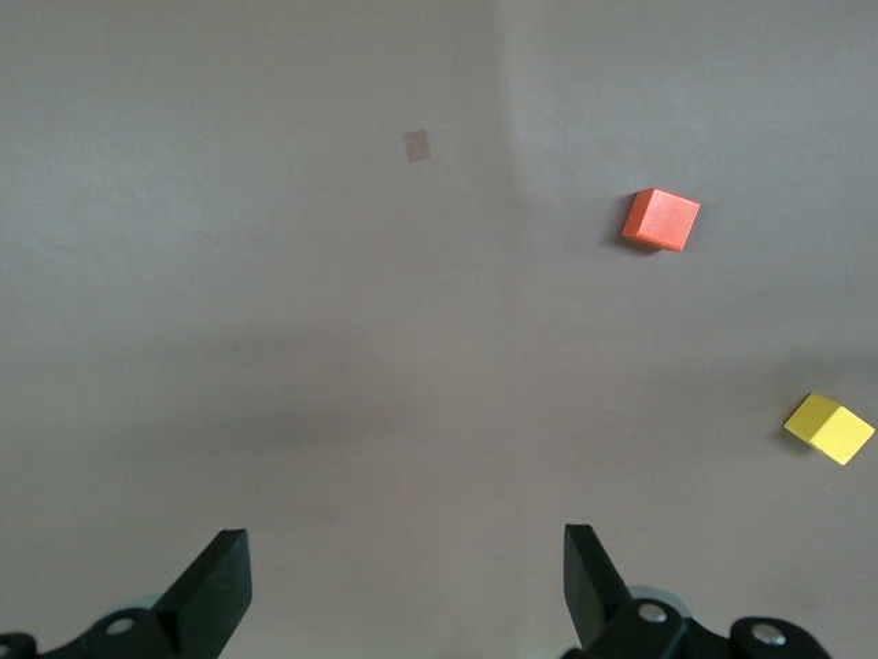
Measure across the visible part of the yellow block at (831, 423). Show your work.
True size: about 5.3 cm
Opposite edges: (815, 449), (842, 406)
Size in the image = sqrt((842 - 815)^2 + (449 - 406)^2) = 51 px
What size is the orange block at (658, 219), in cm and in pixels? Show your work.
True size: about 6.4 cm
Opposite edges: (628, 209), (690, 230)
Size in the image = sqrt((690 - 628)^2 + (230 - 209)^2) = 65 px
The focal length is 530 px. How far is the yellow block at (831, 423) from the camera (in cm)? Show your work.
Distance from the camera = focal length * true size / size in the image = 530 * 5.3 / 51 = 55.1 cm
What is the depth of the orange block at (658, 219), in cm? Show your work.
Distance from the camera = focal length * true size / size in the image = 530 * 6.4 / 65 = 52.2 cm
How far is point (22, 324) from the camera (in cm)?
58.7
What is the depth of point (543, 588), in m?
0.645
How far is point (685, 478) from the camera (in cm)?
61.6
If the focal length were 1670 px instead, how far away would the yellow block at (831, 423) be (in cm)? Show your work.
Distance from the camera = focal length * true size / size in the image = 1670 * 5.3 / 51 = 173.5 cm
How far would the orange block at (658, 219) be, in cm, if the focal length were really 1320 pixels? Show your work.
Distance from the camera = focal length * true size / size in the image = 1320 * 6.4 / 65 = 130.0 cm
